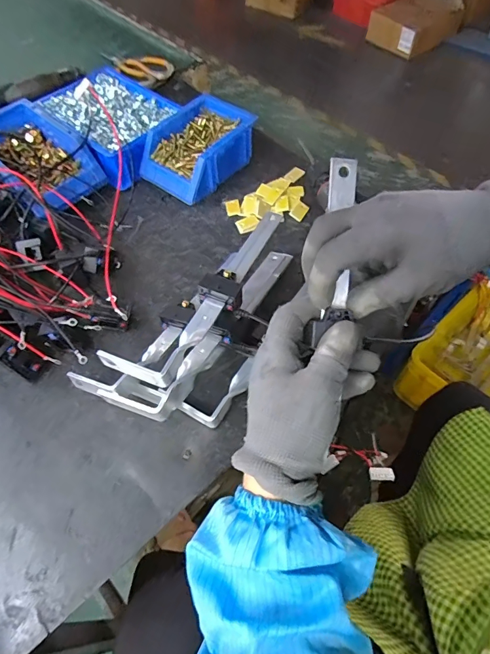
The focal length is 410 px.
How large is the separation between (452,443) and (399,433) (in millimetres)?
503

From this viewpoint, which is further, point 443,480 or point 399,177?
point 399,177

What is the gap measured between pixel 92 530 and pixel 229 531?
0.18m

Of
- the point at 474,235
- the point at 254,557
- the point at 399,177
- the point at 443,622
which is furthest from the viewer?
the point at 399,177

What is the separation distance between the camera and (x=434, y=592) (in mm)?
409

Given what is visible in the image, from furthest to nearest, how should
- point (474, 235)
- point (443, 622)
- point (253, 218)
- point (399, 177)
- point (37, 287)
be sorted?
point (399, 177), point (253, 218), point (37, 287), point (443, 622), point (474, 235)

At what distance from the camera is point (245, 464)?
0.862 feet

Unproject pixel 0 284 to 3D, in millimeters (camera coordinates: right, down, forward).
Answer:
(-277, -48, 463)

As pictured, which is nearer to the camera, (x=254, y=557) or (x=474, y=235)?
(x=254, y=557)

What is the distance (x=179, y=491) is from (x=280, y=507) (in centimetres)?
15.6

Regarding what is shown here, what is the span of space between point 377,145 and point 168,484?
194.6 cm

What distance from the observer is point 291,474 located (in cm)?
26.0

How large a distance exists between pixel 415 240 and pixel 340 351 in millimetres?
89

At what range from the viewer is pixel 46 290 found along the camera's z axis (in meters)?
0.48

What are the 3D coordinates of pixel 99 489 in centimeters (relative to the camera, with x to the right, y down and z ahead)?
(-13.6, 15.2, 38.1)

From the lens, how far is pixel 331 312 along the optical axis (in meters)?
0.31

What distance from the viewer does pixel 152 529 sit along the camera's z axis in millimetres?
373

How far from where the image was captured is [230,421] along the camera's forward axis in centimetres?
41.0

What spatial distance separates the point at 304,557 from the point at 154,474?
0.628ft

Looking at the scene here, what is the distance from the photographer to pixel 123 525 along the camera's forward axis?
1.214 feet

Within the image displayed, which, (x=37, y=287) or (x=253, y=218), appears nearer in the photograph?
(x=37, y=287)

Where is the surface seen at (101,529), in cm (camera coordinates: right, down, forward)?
(-12.9, 18.3, 36.8)

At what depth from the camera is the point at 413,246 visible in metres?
0.27
